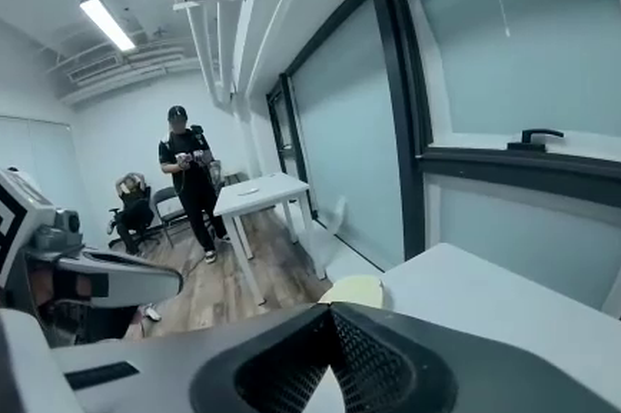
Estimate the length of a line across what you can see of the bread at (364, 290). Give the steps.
Real span ≈ 10.5 cm
Edges: (330, 287), (383, 292)
Span in pixels = √((383 - 330)² + (292 - 287)²) = 53 px
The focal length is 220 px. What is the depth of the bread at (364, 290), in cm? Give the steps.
Depth = focal length × real span / span in pixels = 220 × 10.5 / 53 = 43.6 cm
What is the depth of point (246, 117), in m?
3.24
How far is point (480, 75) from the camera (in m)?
0.56
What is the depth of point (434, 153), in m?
0.78
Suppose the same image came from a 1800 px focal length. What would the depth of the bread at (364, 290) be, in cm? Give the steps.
Depth = focal length × real span / span in pixels = 1800 × 10.5 / 53 = 356.6 cm
